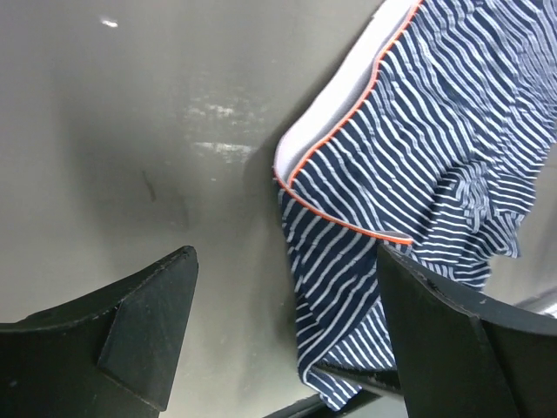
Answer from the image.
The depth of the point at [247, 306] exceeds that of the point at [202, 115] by 0.049 meters.
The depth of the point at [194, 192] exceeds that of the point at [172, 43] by 0.025 meters.
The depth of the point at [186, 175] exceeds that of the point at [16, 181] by 0.032 meters.
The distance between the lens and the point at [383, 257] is 0.138 meters.
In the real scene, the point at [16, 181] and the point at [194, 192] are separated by 0.065 meters, point to point.
